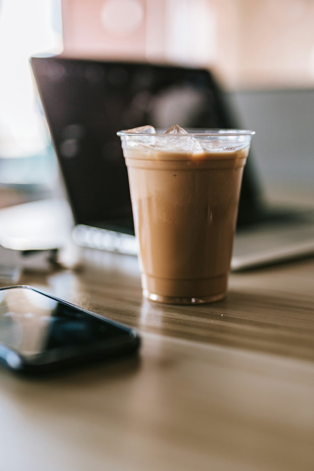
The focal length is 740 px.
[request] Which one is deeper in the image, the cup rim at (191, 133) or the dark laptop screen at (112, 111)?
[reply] I think the dark laptop screen.
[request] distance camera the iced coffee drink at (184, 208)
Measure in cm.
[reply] Its depth is about 52.1 cm.
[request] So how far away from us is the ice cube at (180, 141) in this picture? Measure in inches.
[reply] It's roughly 20.1 in from the lens.
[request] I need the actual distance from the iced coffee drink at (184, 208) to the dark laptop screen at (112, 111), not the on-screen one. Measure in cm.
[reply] 30.6 cm
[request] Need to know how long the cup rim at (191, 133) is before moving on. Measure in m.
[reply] Probably 0.100 m.
